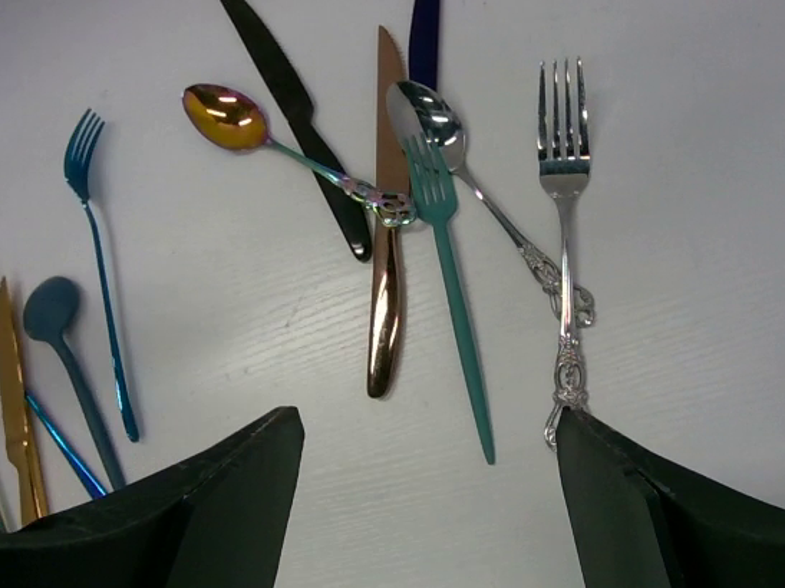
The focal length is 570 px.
Depth of the silver fork seen at <563, 149> from the viewer?
A. 292 mm B. 554 mm
A.
The silver fork seen at <563, 149>, left of the hand or right of it?
A. left B. right
B.
In the left-right direction, how far is the copper knife seen at <17, 423> from the fingers?
A. right by 254 mm B. left by 254 mm
B.
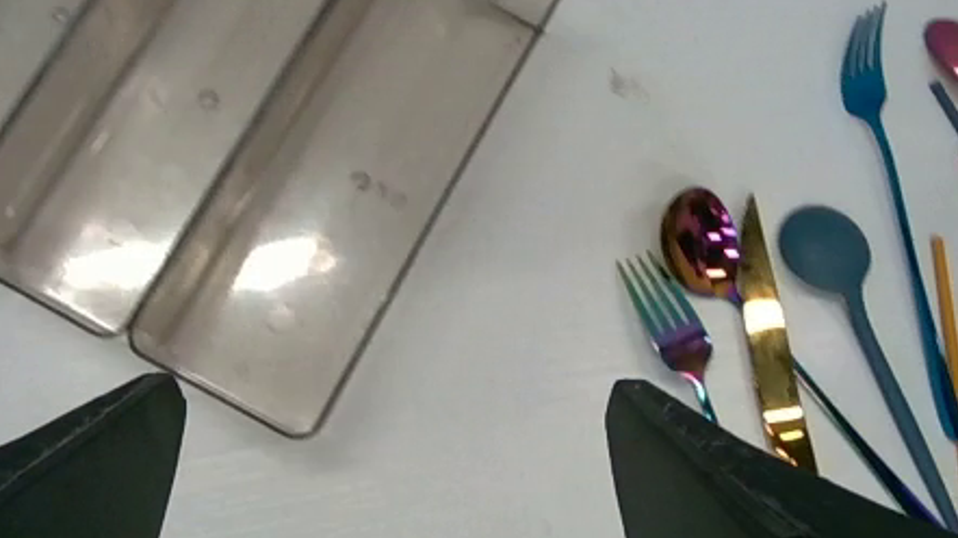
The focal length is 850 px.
Depth of the gold knife seen at <764, 317> from the viewer?
A. 128 mm B. 385 mm C. 74 mm D. 222 mm
B.
The blue spoon seen at <826, 250>, left of the hand or right of it?
A. left B. right
B.
In the left-right direction, how far is the gold knife seen at <764, 317> from the fingers?
A. right by 159 mm B. left by 159 mm
A.
